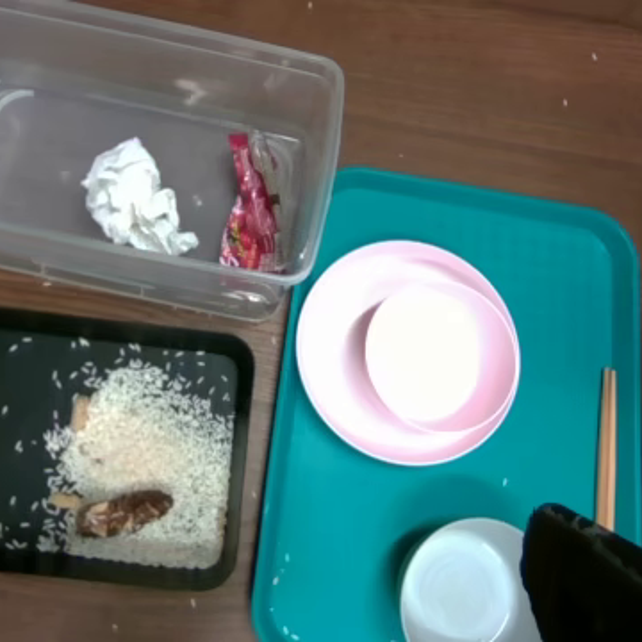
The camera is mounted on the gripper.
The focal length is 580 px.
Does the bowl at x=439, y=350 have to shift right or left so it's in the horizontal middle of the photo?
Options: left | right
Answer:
left
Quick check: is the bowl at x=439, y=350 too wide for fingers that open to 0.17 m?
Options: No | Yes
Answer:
No
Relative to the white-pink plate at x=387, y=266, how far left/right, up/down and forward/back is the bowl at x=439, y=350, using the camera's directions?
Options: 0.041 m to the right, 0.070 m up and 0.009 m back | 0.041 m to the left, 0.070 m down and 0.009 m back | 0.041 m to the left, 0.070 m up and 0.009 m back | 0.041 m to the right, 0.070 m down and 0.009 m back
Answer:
0.041 m to the right, 0.070 m down and 0.009 m back
